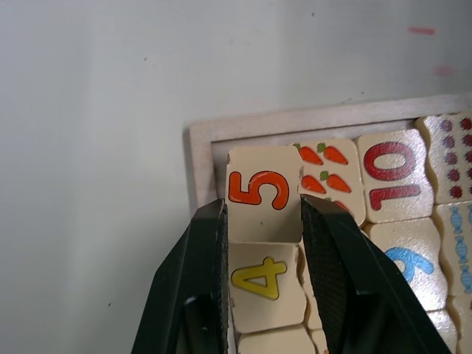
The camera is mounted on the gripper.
If we cropped this photo down to only its right half, would the puzzle board near <394, 169> still be in it?
A. no
B. yes
B
Suppose a toy car drives from the tile near <399, 191> straight to the photo's right side. Does it have to cross the middle of the photo?
A. yes
B. no
B
